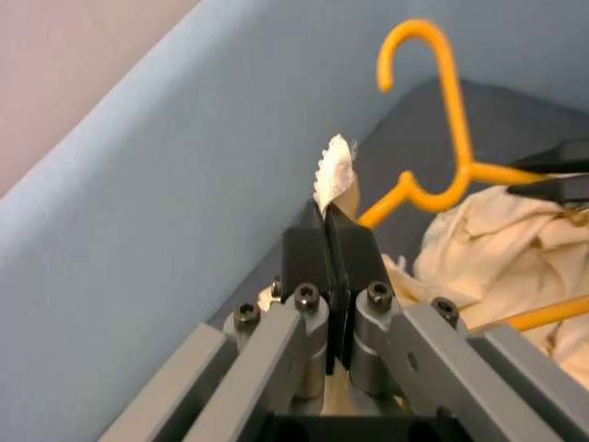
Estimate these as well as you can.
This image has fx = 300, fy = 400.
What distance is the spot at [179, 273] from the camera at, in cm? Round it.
approximately 60 cm

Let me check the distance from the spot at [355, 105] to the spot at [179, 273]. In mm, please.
approximately 479 mm

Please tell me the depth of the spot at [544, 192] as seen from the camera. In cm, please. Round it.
approximately 23 cm

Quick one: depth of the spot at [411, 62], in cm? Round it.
approximately 73 cm

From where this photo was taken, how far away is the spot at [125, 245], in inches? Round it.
approximately 20 in

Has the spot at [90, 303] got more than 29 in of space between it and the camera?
no

